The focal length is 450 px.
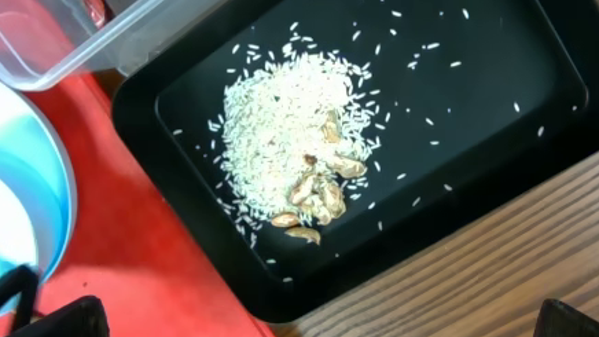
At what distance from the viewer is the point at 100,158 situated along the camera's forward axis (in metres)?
0.331

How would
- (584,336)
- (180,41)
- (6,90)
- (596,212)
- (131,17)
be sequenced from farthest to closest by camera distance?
1. (6,90)
2. (596,212)
3. (180,41)
4. (131,17)
5. (584,336)

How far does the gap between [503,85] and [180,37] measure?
7.94 inches

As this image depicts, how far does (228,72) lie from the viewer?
0.300 meters

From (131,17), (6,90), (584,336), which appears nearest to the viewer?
(584,336)

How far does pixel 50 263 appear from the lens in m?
0.319

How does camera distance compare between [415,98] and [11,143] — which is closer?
[415,98]

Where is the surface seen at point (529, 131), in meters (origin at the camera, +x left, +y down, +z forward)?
(-0.149, -0.024, 0.280)

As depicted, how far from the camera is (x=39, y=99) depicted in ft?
1.074

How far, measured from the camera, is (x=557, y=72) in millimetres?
269

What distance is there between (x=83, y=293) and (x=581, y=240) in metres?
0.371

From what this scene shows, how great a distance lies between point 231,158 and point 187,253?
0.272 ft

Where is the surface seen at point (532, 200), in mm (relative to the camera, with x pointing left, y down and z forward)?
(-157, 21, 292)

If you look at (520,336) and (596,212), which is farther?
(520,336)

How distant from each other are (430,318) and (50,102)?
1.039 ft

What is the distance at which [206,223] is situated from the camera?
31.1 cm

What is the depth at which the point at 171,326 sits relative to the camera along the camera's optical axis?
355 mm

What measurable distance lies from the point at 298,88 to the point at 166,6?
106 millimetres

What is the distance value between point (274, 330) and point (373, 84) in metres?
0.198

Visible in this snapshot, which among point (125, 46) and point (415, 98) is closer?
point (125, 46)

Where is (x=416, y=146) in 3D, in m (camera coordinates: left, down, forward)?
(-0.078, -0.015, 0.293)

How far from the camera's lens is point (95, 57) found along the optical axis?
21.6cm

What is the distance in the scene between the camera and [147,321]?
0.357 meters
